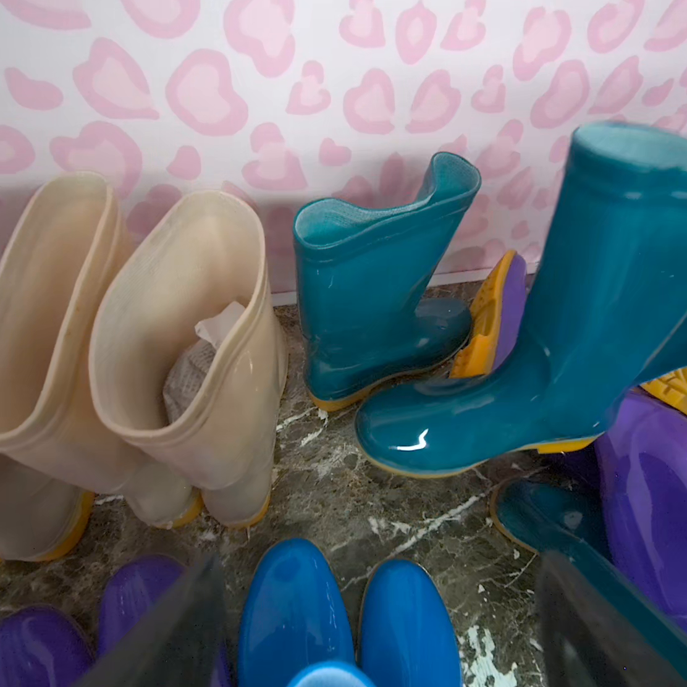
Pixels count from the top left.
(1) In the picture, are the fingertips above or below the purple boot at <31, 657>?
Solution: The fingertips appear above the purple boot at <31, 657> in the picture.
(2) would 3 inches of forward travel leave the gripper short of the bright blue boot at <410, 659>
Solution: Yes.
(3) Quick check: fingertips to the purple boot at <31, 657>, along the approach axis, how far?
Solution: 4 inches.
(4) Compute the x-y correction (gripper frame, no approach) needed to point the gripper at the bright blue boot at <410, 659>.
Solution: 1 inch right and 11 inches down.
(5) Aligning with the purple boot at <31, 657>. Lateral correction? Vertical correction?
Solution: 10 inches left and 10 inches down.
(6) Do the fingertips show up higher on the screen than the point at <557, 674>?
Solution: Yes.
